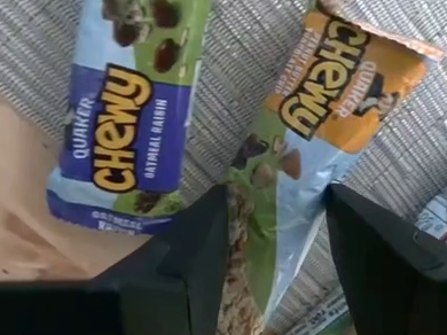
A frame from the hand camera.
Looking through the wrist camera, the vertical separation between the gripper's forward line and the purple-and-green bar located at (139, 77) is 4 centimetres up.
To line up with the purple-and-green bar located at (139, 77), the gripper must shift left.
